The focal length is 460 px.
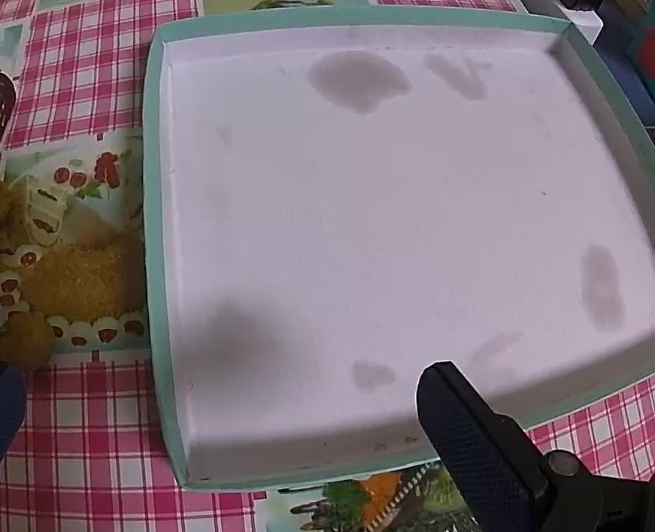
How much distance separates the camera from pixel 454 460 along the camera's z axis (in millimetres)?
93

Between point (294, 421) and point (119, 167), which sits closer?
point (294, 421)

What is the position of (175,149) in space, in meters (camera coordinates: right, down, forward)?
(-0.074, -0.057, 0.213)

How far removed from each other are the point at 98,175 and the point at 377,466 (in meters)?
0.183

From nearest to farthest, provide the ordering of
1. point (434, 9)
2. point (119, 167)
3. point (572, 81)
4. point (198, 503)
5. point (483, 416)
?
point (483, 416), point (198, 503), point (119, 167), point (434, 9), point (572, 81)

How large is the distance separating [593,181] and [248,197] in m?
0.204

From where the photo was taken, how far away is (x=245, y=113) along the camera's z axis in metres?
0.227

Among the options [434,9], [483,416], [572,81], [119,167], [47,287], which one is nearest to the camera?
[483,416]

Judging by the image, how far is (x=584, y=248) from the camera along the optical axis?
0.735 ft

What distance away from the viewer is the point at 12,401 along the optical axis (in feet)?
0.272

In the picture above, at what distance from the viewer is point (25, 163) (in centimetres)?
20.1

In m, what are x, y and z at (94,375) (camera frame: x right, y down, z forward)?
(-0.094, 0.047, 0.170)

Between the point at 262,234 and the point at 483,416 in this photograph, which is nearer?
the point at 483,416

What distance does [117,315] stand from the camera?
0.180m

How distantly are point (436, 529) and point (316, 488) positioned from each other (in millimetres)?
54

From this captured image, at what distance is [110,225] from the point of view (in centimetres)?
19.6

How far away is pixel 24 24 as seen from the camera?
23.6 centimetres

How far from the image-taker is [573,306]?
21.0cm

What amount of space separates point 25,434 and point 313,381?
123 millimetres

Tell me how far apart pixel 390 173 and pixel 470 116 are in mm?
70

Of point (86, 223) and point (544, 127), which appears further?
point (544, 127)

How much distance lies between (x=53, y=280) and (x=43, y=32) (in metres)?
0.185

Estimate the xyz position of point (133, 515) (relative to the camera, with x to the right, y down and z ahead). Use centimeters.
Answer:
(-6.9, 10.0, 15.0)
